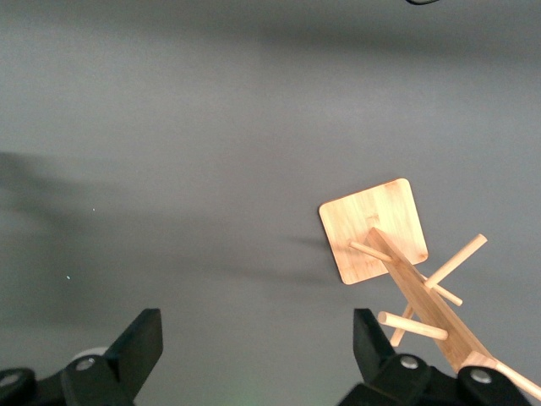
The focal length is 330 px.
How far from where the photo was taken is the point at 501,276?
594 millimetres

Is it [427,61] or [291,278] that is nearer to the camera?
[427,61]

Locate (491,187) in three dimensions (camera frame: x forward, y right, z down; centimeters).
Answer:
(56.0, 37.8, -2.9)

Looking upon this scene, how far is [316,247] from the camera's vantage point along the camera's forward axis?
0.595 metres

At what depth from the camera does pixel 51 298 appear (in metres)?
0.637

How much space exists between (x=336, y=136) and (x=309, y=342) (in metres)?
0.395

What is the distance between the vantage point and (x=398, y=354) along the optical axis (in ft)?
0.355

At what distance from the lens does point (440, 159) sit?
553 millimetres

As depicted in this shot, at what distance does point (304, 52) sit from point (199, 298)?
476mm

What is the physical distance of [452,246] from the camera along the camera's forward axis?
585mm

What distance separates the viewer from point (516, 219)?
0.571 metres

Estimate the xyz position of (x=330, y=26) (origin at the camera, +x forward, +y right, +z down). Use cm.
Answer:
(51.6, 9.2, -28.2)

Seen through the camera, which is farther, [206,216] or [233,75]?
[206,216]

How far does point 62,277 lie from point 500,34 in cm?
87.2

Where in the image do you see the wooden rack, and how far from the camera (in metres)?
(377,229), 0.563 metres

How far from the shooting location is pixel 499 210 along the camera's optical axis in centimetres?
56.8

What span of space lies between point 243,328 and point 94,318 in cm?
29.7

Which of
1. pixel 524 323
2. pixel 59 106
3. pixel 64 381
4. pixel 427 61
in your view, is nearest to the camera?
pixel 64 381
